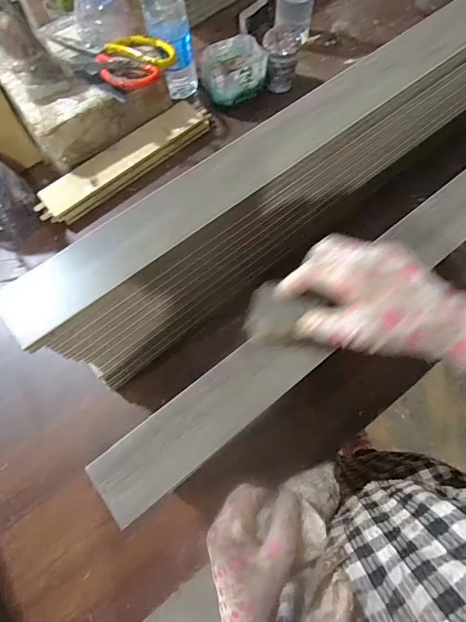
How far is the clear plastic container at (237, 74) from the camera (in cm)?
63.6
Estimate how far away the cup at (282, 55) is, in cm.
63.4
